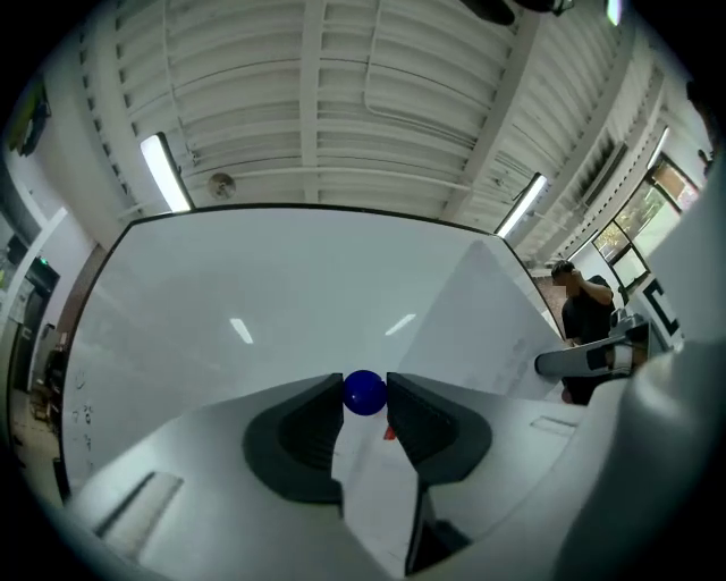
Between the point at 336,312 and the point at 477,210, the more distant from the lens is the point at 477,210.
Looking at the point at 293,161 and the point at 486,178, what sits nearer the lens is the point at 293,161.
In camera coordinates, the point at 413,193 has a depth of one hundred fifty-eight centimetres.
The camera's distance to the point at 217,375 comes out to fourteen centimetres.
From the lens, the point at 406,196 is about one hundred sixty-one centimetres away.
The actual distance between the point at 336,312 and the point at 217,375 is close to sixteen centimetres.
